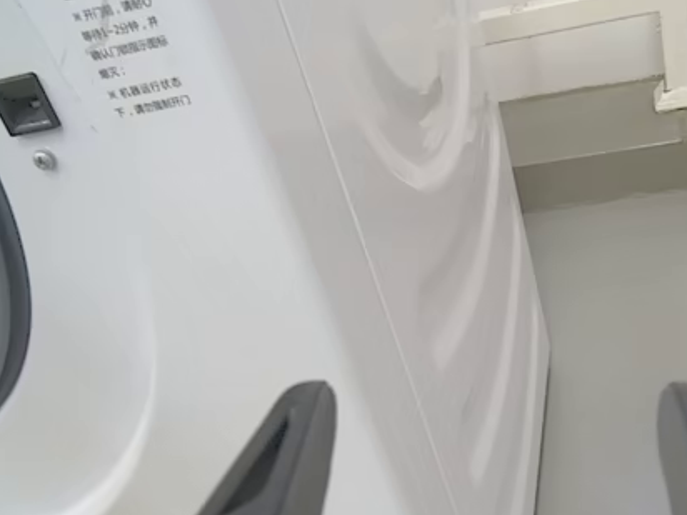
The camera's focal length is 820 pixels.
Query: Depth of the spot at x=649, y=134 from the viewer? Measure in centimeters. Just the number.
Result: 106.4
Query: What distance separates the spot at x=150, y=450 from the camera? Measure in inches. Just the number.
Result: 15.6
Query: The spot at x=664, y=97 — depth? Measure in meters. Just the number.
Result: 1.110
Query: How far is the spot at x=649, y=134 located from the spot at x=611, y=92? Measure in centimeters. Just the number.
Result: 16.8
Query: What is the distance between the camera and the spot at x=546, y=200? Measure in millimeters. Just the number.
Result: 1115
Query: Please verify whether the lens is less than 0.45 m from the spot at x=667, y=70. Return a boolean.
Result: false
